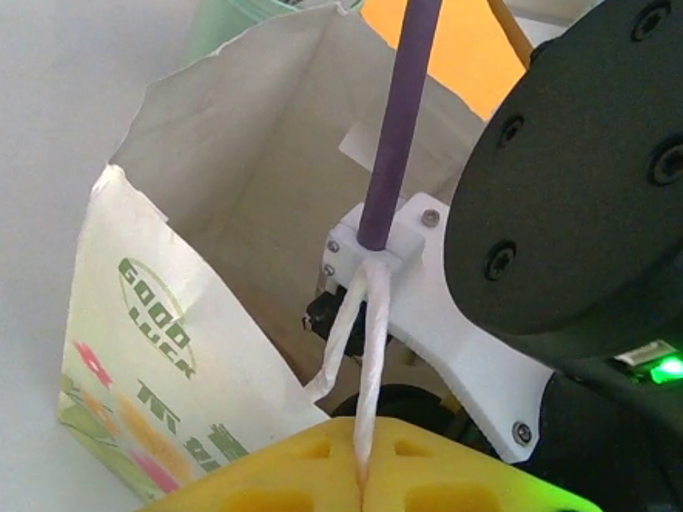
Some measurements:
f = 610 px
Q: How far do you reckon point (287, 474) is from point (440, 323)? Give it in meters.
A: 0.092 m
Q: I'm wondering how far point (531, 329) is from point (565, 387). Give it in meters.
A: 0.097 m
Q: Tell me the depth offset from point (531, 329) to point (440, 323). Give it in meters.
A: 0.083 m
